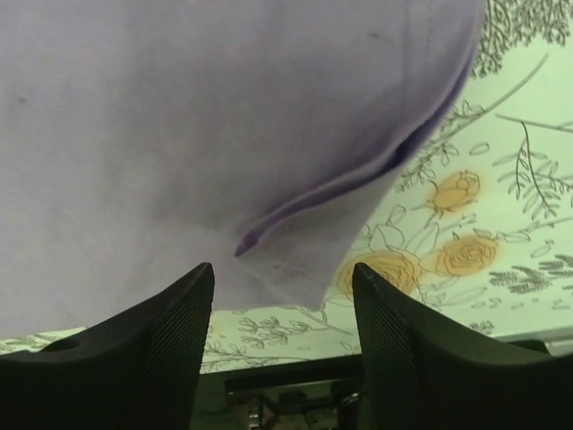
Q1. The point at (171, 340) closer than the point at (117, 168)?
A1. Yes

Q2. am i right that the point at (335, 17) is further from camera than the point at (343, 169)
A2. No

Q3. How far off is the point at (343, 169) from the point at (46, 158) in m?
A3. 0.110 m

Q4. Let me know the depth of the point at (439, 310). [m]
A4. 0.208 m

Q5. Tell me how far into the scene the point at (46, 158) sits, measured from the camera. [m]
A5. 0.146 m

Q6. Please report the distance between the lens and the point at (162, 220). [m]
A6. 0.166 m

